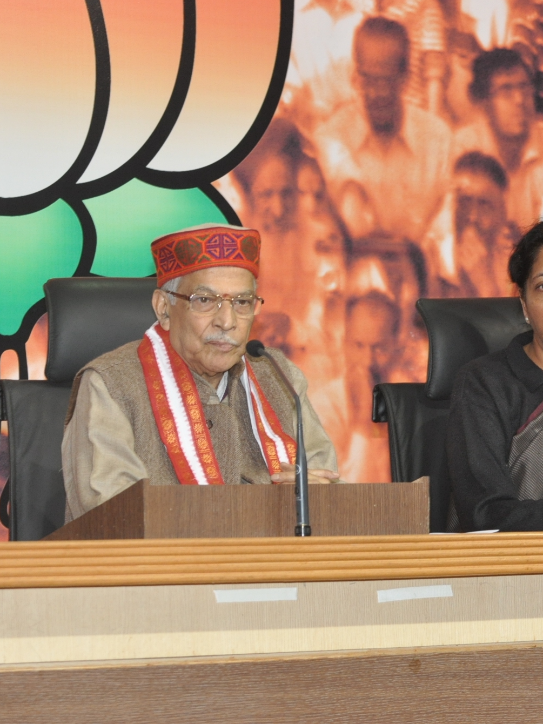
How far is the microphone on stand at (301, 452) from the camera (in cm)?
625.4
